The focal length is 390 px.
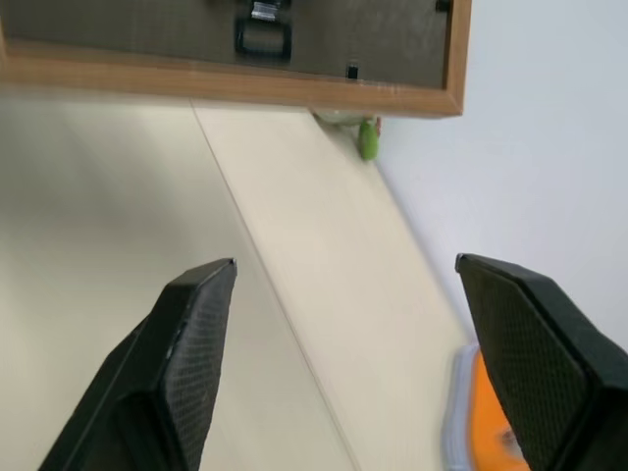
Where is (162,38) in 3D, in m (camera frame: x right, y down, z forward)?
(-0.049, -0.064, 0.127)

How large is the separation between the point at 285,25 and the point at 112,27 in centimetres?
5.8

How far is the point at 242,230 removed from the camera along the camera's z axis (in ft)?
1.121

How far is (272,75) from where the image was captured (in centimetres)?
14.4

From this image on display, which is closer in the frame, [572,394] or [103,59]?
[572,394]

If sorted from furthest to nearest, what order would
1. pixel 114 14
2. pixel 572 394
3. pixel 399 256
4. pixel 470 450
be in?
1. pixel 399 256
2. pixel 470 450
3. pixel 114 14
4. pixel 572 394

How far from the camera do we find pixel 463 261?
4.05 inches

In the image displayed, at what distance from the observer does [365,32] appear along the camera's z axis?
0.156 meters

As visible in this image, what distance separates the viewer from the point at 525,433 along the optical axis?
0.073 metres

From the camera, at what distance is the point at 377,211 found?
55.6 cm

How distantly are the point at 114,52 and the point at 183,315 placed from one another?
98 mm

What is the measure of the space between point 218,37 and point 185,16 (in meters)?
0.012

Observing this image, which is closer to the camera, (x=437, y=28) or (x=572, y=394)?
(x=572, y=394)

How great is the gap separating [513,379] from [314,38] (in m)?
0.131

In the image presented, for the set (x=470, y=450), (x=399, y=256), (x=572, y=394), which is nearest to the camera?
(x=572, y=394)

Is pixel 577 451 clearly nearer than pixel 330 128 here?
Yes

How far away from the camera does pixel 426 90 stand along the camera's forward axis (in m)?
0.173

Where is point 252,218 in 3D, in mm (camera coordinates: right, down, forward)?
(-51, -14, 343)

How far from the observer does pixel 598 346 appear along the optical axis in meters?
0.062

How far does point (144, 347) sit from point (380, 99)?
13.8cm

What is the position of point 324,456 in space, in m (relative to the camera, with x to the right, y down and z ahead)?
(0.010, 0.161, 0.277)

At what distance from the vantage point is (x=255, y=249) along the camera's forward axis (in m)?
0.342
